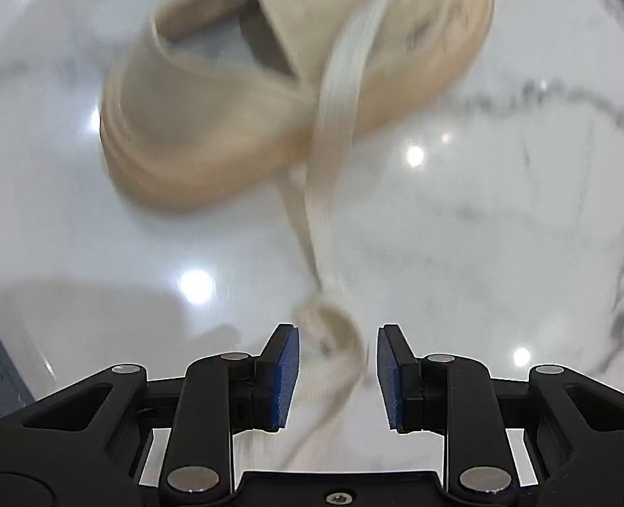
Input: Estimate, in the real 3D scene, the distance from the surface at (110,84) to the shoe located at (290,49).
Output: 7.8 cm.
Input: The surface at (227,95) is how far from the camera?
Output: 17.3 cm.
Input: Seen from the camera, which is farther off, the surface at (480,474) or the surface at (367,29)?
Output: The surface at (367,29).
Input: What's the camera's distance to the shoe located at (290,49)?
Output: 20.2 cm.
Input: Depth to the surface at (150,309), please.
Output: 22.9 cm.
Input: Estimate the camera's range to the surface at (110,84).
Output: 18.3 cm.
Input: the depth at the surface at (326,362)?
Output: 25.3 cm.
